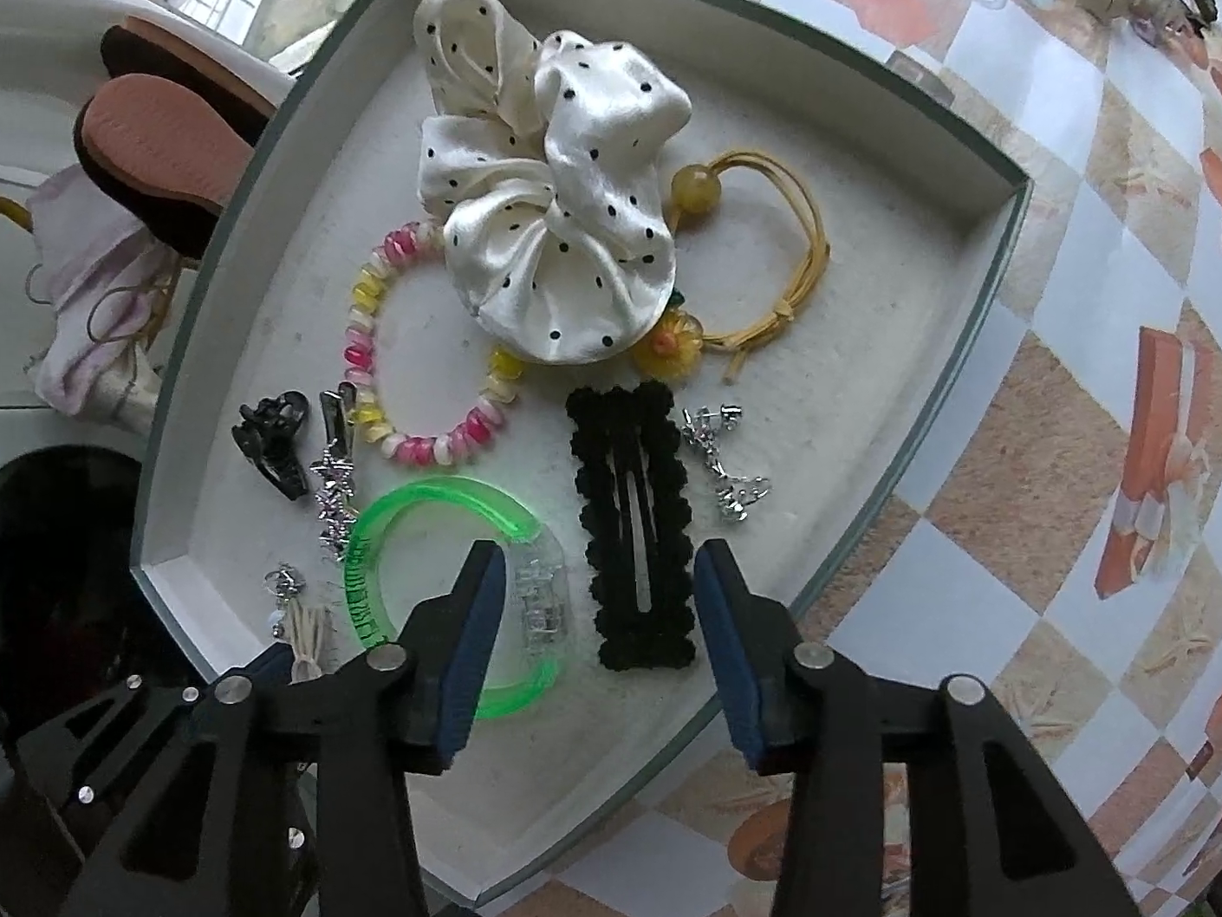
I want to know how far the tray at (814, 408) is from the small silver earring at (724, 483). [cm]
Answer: 3.1 centimetres
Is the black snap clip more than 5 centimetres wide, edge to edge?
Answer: no
